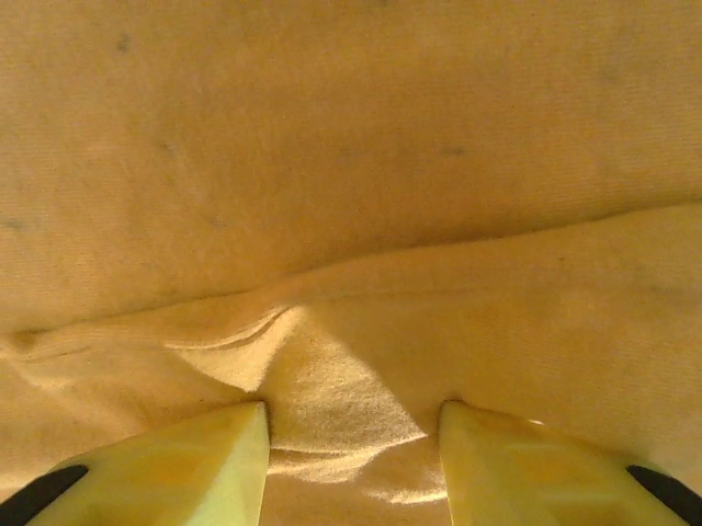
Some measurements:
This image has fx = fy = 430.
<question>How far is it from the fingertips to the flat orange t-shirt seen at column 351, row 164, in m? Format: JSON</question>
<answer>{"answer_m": 0.057}</answer>
